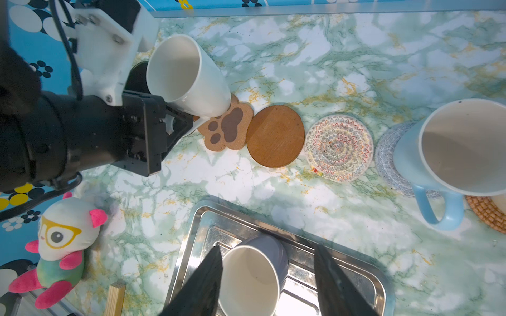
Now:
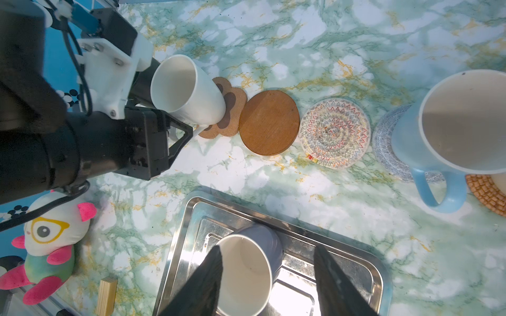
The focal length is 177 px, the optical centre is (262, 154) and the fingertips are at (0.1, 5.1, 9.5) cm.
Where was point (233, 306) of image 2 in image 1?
[240, 314]
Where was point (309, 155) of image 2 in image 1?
[314, 168]
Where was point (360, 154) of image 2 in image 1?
[363, 169]
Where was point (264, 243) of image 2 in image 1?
[271, 253]
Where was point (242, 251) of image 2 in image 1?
[249, 261]
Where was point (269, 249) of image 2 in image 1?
[275, 259]
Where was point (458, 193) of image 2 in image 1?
[455, 212]
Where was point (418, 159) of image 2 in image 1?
[418, 177]
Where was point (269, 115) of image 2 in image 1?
[276, 129]
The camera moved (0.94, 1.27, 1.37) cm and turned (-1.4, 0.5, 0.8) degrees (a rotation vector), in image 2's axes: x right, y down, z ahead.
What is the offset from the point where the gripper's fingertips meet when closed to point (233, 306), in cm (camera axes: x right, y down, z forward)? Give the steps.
Same point in image 1: (240, 314)
Lens distortion: small, but non-square pixels can throw off triangulation
Estimated depth ≈ 21.3 cm
Right of the camera ≈ -3.5 cm
Down from the camera ≈ 17.2 cm
Offset = (right, down, depth) - fingertips = (-3.5, 17.2, 21.3) - (0.1, 5.1, 9.5) = (-3.6, 12.1, 11.8) cm
Between the fingers? no
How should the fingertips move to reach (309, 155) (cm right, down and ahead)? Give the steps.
Same point in image 1: (314, 168)
Lens distortion: small
Without the rotation = (314, 168) rotated by (1.4, -0.5, -0.8) degrees = (312, 163)
Shift in y = 163 - 155 = 8 px, too small to triangulate
Estimated depth ≈ 28.5 cm
Right of the camera = (x - centre x) * depth / focal length = (309 - 262) * 28.5 / 177 = 7.6 cm
Down from the camera = (y - centre y) * depth / focal length = (155 - 154) * 28.5 / 177 = 0.2 cm
Offset = (right, down, depth) - fingertips = (7.6, 0.2, 28.5) - (0.1, 5.1, 9.5) = (7.5, -4.9, 19.0) cm
Between the fingers? no
